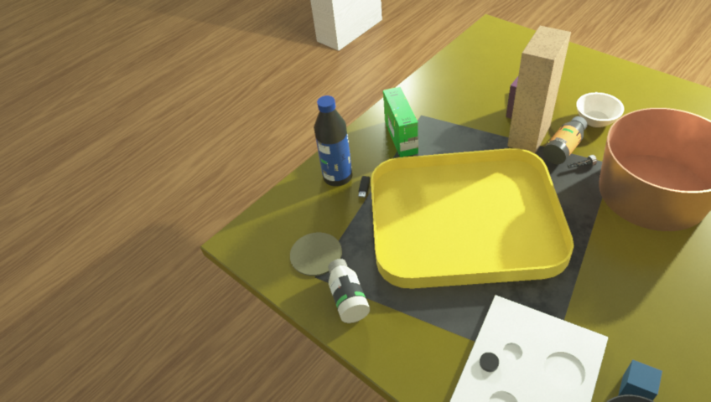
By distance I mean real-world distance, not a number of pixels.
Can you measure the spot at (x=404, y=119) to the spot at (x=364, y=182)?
Around 14 centimetres

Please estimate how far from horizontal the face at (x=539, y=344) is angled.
Around 0°

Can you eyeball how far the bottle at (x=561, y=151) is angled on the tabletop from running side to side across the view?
Around 51°

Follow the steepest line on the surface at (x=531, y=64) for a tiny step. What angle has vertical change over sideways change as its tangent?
Around 90°

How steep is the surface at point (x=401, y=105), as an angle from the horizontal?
Around 0°

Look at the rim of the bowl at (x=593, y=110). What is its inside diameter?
Around 8 centimetres

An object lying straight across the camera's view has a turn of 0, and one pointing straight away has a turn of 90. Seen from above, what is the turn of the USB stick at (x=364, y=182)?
Around 80°

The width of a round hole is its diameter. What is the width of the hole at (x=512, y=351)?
Around 3 centimetres

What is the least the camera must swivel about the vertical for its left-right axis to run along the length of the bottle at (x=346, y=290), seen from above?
Around 72°

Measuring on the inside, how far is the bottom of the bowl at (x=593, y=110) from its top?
Around 3 centimetres

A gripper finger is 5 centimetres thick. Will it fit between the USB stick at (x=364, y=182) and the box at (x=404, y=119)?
Yes

